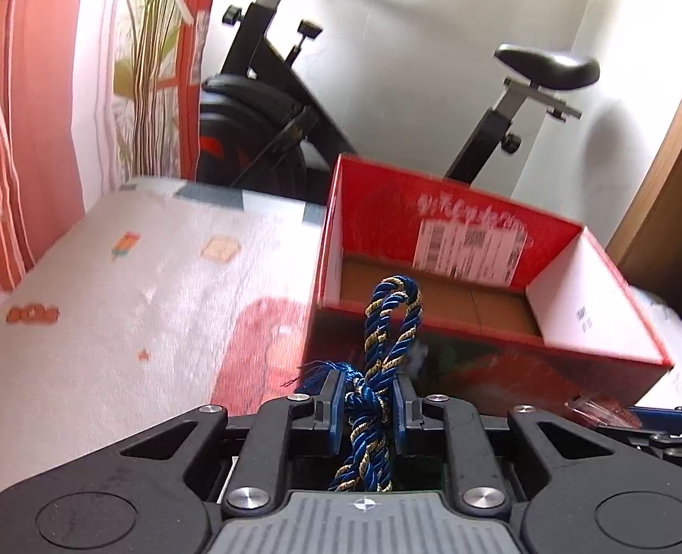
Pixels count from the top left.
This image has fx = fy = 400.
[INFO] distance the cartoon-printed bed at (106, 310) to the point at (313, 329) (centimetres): 22.8
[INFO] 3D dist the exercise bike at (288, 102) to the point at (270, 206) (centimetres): 38.7
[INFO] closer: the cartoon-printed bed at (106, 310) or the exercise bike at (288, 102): cartoon-printed bed
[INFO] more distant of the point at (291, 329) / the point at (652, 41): point at (652, 41)
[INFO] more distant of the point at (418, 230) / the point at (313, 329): point at (418, 230)
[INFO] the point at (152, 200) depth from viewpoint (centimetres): 48.3
